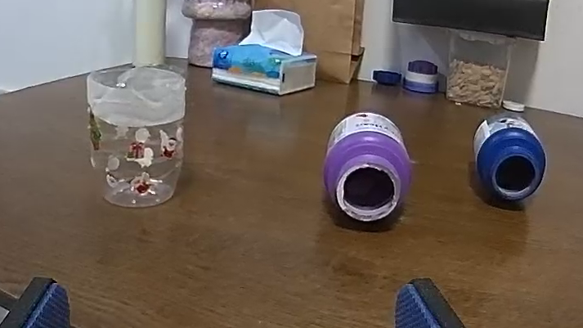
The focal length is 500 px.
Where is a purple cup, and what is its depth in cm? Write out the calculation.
Location: (365, 168)
Endpoints: (322, 168), (411, 168)
Size in pixels = 411 - 322 = 89 px
Real size: about 6.1 cm
Distance = focal length * real size / size in pixels = 500 * 6.1 / 89 = 34.3 cm
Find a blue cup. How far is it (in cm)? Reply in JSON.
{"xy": [508, 156], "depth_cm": 35.5}
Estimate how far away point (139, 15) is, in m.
0.887
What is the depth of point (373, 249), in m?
0.310
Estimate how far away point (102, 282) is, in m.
0.265
